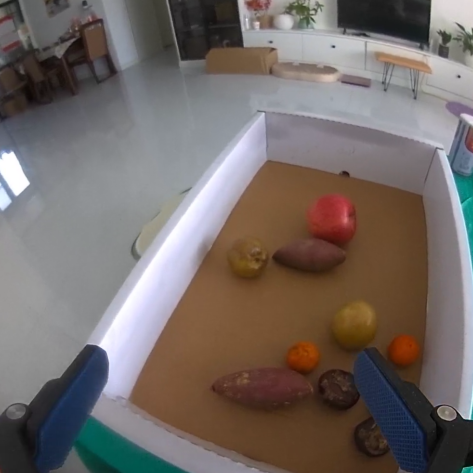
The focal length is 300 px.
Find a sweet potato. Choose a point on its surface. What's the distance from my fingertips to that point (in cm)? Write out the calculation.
Where the fingertips would meet: at (228, 341), depth ≈ 13.1 cm
Sweet potato: at (309, 255), depth ≈ 33.8 cm
Ahead = object depth - fingertip depth = 33.8 - 13.1 = 20.7 cm
Right of the fingertips ≈ 9.4 cm
Down from the fingertips ≈ -4.4 cm
Straight-line distance = sqrt(ahead^2 + right^2 + down^2) = sqrt(20.7^2 + 9.4^2 + (-4.4)^2) = 23.2 cm
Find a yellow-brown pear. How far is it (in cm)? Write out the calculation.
Location: (247, 257)
Opposite edges: (238, 276), (256, 240)
Span in the image = sqrt((256 - 238)^2 + (276 - 240)^2) = 40 px
Physical span ≈ 4.8 cm
Distance = focal length * physical span / span in the image = 300 * 4.8 / 40 = 36.0 cm
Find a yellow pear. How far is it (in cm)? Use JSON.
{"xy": [353, 324], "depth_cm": 26.7}
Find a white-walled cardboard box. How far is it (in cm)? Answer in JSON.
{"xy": [185, 214], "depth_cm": 30.4}
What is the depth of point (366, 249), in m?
0.367
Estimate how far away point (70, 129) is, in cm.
223.1
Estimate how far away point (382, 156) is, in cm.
40.5
